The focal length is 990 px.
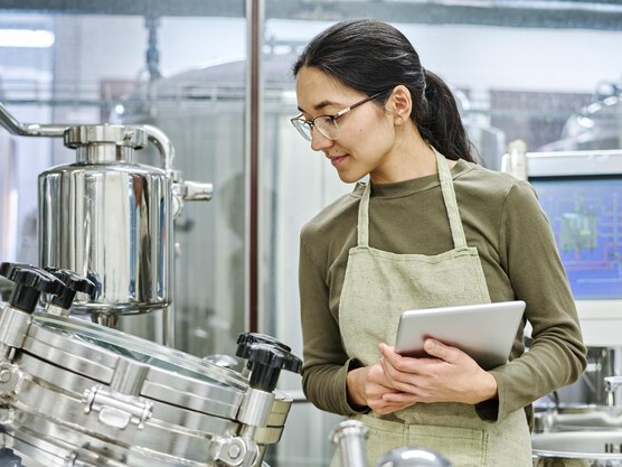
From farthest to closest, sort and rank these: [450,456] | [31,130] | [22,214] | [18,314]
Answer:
[22,214] > [31,130] > [450,456] > [18,314]

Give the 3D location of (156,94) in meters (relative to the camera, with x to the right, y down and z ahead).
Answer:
(-0.46, -0.41, 2.97)

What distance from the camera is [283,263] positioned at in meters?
3.07

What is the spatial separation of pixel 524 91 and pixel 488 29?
222 mm

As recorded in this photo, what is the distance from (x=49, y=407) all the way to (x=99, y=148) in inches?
25.5

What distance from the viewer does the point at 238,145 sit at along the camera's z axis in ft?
9.90

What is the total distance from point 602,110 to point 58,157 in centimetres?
167

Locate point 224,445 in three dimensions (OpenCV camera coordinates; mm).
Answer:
(-91, 222, 1040)

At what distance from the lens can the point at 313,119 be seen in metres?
1.38

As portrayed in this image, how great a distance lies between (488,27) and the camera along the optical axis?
122 inches

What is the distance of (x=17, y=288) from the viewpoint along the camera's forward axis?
3.63ft

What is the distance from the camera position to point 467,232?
1.34m

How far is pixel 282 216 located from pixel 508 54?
0.87 meters

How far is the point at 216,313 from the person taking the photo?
3.02 meters

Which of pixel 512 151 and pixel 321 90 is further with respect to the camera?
pixel 512 151

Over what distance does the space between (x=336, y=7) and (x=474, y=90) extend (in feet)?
1.64

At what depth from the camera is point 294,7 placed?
305 centimetres

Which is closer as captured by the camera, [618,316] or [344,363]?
[344,363]

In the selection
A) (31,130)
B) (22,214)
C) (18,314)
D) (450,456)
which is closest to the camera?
(18,314)

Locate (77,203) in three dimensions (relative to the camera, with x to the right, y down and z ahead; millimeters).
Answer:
(-370, -48, 1574)

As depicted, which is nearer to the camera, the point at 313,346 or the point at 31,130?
the point at 313,346

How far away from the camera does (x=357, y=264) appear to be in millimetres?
1396

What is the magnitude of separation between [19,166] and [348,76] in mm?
1703
